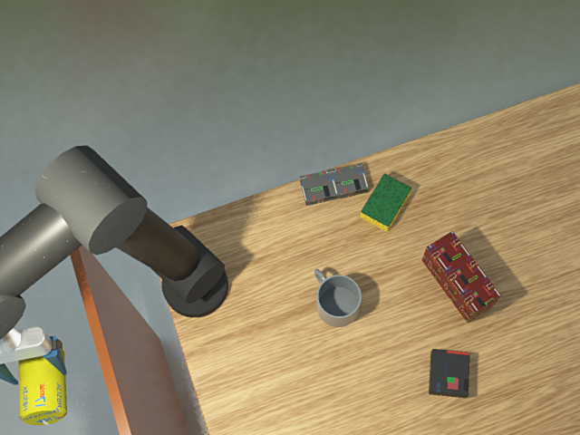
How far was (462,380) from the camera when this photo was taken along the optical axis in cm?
161.9

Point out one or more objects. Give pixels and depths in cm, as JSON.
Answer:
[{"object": "mug", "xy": [337, 299], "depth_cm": 171.2}, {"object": "sponge", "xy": [385, 202], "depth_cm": 175.0}]

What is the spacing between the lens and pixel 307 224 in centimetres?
177.7

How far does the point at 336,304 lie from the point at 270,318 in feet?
0.454

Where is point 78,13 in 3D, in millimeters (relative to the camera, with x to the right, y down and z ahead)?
(-769, -743, 3035)

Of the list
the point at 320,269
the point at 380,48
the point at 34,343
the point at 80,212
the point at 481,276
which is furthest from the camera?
the point at 380,48

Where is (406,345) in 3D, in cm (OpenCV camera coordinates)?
(23.4, 25.8, 167.7)

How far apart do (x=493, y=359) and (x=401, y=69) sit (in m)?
1.481

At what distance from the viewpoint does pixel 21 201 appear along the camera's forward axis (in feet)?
9.098

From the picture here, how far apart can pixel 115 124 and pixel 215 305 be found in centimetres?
135.6

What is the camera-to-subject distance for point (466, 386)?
161.4 cm

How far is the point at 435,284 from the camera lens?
1721 millimetres

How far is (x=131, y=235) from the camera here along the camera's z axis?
121.7cm

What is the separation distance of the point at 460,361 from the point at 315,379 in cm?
28.7

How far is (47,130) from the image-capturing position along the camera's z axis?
2866 mm

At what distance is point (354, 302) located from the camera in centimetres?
170.8

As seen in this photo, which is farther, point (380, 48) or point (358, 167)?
point (380, 48)

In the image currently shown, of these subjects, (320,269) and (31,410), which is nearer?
(31,410)
